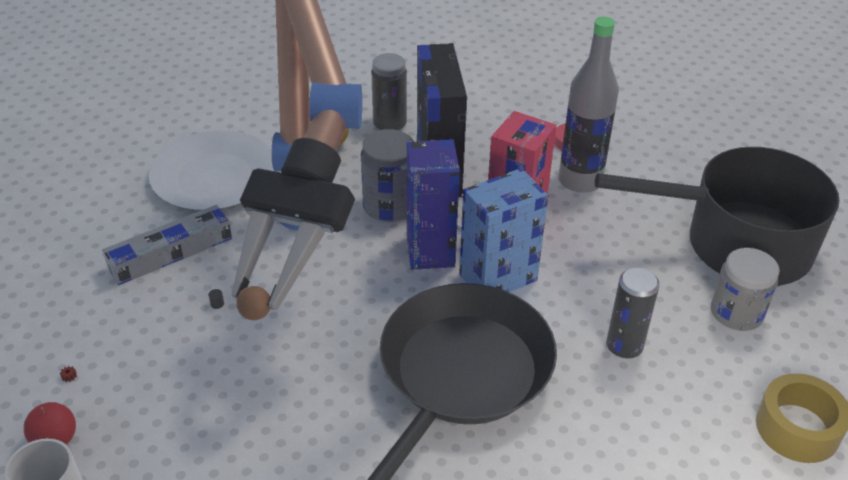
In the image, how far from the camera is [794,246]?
1.390 m

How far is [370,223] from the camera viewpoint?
5.065 feet

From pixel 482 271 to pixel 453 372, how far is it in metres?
0.157

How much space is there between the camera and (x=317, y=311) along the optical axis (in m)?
1.402

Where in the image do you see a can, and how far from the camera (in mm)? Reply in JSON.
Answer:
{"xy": [632, 312], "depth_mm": 1273}

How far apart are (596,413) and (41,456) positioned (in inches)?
27.39

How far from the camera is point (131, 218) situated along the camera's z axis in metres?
1.547

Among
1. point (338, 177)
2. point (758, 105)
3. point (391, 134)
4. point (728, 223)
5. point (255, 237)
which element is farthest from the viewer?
point (758, 105)

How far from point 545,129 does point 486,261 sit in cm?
22.5

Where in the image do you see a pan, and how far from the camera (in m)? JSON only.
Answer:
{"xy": [463, 359], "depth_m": 1.332}

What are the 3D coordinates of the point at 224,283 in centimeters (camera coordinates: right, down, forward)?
(-30.0, 6.5, 144.2)

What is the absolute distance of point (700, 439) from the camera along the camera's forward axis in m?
1.243

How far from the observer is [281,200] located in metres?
1.215

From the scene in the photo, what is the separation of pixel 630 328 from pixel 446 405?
0.883ft

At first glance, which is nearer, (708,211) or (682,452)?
(682,452)

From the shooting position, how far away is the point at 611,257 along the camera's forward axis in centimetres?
149.1

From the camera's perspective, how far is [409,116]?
1760mm

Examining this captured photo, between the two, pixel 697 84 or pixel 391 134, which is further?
pixel 697 84

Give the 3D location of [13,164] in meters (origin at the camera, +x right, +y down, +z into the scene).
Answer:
(-0.705, -0.130, 1.646)
